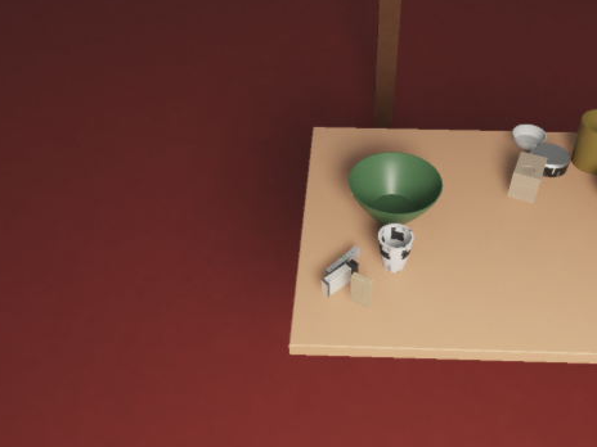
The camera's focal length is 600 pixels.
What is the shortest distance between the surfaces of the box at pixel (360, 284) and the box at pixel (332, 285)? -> 30 mm
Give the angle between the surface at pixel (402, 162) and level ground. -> 64 deg
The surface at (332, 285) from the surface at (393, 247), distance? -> 145 mm
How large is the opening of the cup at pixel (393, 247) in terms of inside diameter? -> 55 mm
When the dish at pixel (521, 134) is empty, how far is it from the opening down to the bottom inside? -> 22 mm
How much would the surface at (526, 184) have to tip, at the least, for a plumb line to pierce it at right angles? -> 89 deg
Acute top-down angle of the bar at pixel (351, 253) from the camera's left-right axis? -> 44 deg
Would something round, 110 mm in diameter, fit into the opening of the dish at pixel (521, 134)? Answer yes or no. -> no
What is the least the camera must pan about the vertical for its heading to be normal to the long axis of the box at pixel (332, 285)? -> 39 deg
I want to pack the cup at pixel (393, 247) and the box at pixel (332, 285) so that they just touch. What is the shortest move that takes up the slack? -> 45 mm
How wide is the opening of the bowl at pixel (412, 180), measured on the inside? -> 179 mm
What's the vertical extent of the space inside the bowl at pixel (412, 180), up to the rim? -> 75 mm
